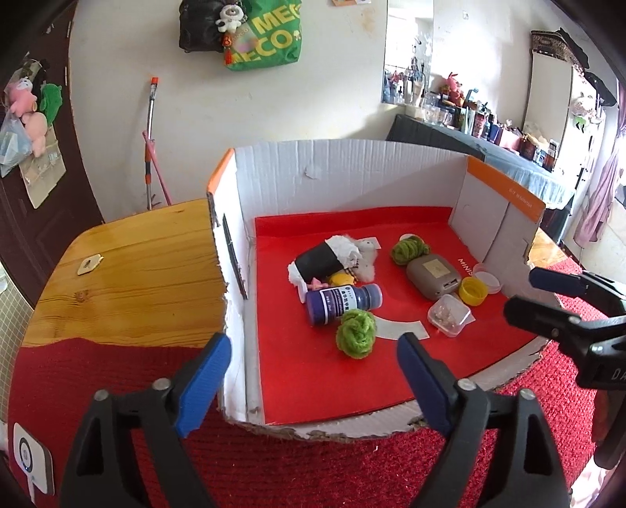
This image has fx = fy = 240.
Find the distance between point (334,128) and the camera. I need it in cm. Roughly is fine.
110 cm
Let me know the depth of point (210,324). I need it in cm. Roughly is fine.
19 cm
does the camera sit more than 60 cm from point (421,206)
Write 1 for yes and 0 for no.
0
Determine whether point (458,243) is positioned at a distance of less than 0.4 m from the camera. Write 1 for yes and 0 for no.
1
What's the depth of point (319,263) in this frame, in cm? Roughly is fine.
20 cm
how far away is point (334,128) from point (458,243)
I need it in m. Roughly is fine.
1.10 m
